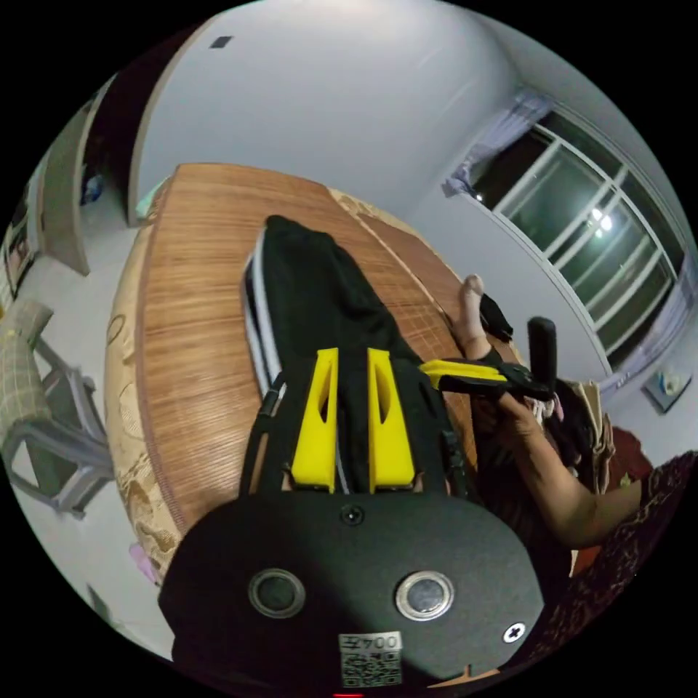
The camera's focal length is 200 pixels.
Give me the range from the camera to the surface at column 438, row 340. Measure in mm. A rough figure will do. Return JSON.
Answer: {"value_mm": 605}
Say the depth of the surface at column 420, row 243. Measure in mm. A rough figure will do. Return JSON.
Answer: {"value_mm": 1291}
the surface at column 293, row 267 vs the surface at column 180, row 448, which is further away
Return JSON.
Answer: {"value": "surface at column 293, row 267"}
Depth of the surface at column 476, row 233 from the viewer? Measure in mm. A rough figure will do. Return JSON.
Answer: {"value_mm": 1873}
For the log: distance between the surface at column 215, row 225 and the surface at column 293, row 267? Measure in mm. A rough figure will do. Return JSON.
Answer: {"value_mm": 286}
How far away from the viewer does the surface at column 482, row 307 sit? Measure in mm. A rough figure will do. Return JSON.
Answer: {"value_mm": 975}
